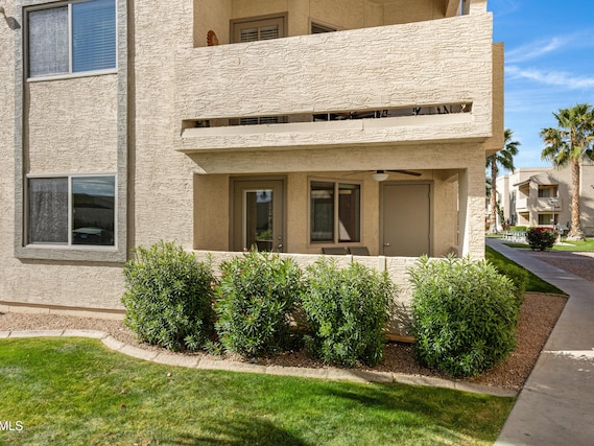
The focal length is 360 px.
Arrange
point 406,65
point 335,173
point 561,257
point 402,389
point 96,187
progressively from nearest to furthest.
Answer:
point 402,389, point 406,65, point 96,187, point 335,173, point 561,257

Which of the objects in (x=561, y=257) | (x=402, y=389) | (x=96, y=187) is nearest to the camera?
(x=402, y=389)

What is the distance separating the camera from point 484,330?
5.96 m

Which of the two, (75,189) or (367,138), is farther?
(75,189)

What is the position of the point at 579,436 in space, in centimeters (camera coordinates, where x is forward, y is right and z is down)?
(461, 352, 266)

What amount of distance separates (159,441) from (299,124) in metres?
6.17

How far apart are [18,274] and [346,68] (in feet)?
32.5

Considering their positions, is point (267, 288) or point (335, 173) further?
point (335, 173)

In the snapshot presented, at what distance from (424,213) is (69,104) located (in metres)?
10.5

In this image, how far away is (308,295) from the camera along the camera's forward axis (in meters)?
6.52

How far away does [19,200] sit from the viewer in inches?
362

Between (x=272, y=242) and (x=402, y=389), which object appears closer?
(x=402, y=389)

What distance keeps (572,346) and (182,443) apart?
792 cm

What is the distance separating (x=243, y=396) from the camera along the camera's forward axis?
17.5ft

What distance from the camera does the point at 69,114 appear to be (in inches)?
355

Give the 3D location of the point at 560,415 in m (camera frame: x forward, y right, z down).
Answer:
(5.07, 3.61, 2.64)

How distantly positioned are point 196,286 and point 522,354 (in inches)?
260

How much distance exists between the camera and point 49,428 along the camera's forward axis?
14.7 feet

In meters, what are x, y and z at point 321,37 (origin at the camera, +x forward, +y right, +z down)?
(7.55, 0.50, -3.91)

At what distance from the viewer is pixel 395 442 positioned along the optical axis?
435 centimetres

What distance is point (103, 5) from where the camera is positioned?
8904mm

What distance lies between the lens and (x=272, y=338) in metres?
6.57

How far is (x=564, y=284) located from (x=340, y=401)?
1372 centimetres
